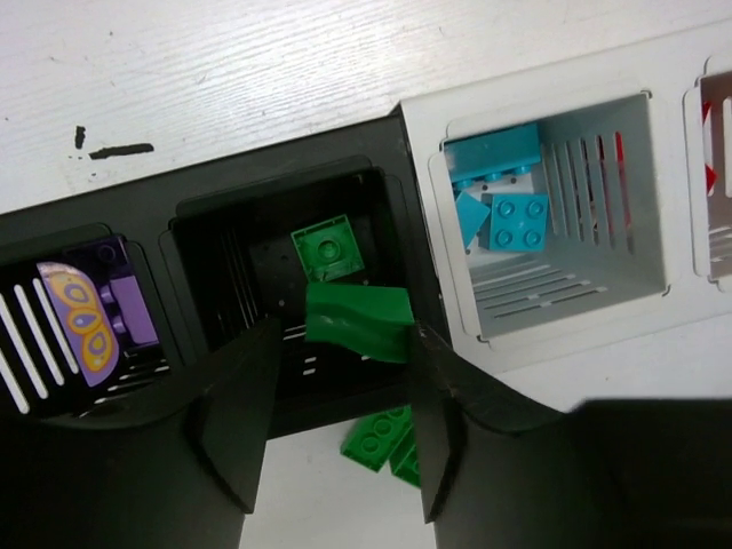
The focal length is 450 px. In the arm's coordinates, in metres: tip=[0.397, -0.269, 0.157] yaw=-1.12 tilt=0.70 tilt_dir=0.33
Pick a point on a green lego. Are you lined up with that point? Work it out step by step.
Green lego: at (326, 246)
Going straight down, the gripper lands at: (341, 329)
Gap right in the picture ≈ -0.003 m
Gap up in the picture ≈ 0.015 m
Picture right, in the arm's axes = (cos(yaw), sin(yaw)) = (cos(-1.12), sin(-1.12)) = (0.436, -0.900)
Picture up, in the arm's axes = (-sin(yaw), cos(yaw)) = (0.900, 0.436)
Move = gap right * picture right + gap up * picture up = -0.003 * (0.436, -0.900) + 0.015 * (0.900, 0.436) = (0.012, 0.009) m
Target = tip + move = (0.397, -0.269) + (0.012, 0.009) = (0.409, -0.260) m
Distance to move = sqrt(0.012^2 + 0.009^2) = 0.015 m
Lined up (within 0.02 m)? 0.015 < 0.02, so yes
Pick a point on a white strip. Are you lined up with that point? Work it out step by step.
White strip: at (39, 288)
Going straight down, the gripper lands at: (341, 329)
Gap right in the picture ≈ -0.137 m
Gap up in the picture ≈ 0.001 m
Picture right, in the arm's axes = (cos(yaw), sin(yaw)) = (cos(-1.12), sin(-1.12)) = (0.436, -0.900)
Picture up, in the arm's axes = (-sin(yaw), cos(yaw)) = (0.900, 0.436)
Move = gap right * picture right + gap up * picture up = -0.137 * (0.436, -0.900) + 0.001 * (0.900, 0.436) = (-0.059, 0.124) m
Target = tip + move = (0.397, -0.269) + (-0.059, 0.124) = (0.338, -0.145) m
Distance to move = sqrt((-0.059)^2 + 0.124^2) = 0.137 m
Lined up (within 0.02 m)? 0.137 >= 0.02, so no
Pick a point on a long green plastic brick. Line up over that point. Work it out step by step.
Long green plastic brick: at (378, 435)
Going straight down, the gripper lands at: (341, 329)
Gap right in the picture ≈ 0.032 m
Gap up in the picture ≈ -0.121 m
Picture right, in the arm's axes = (cos(yaw), sin(yaw)) = (cos(-1.12), sin(-1.12)) = (0.436, -0.900)
Picture up, in the arm's axes = (-sin(yaw), cos(yaw)) = (0.900, 0.436)
Move = gap right * picture right + gap up * picture up = 0.032 * (0.436, -0.900) + (-0.121) * (0.900, 0.436) = (-0.095, -0.082) m
Target = tip + move = (0.397, -0.269) + (-0.095, -0.082) = (0.302, -0.351) m
Distance to move = sqrt((-0.095)^2 + (-0.082)^2) = 0.125 m
Lined up already (within 0.02 m)? 0.125 >= 0.02, so no
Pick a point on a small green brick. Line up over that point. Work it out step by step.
Small green brick: at (403, 460)
Going straight down, the gripper lands at: (341, 329)
Gap right in the picture ≈ 0.047 m
Gap up in the picture ≈ -0.135 m
Picture right, in the arm's axes = (cos(yaw), sin(yaw)) = (cos(-1.12), sin(-1.12)) = (0.436, -0.900)
Picture up, in the arm's axes = (-sin(yaw), cos(yaw)) = (0.900, 0.436)
Move = gap right * picture right + gap up * picture up = 0.047 * (0.436, -0.900) + (-0.135) * (0.900, 0.436) = (-0.101, -0.101) m
Target = tip + move = (0.397, -0.269) + (-0.101, -0.101) = (0.296, -0.370) m
Distance to move = sqrt((-0.101)^2 + (-0.101)^2) = 0.143 m
Lined up already (within 0.02 m)? 0.143 >= 0.02, so no
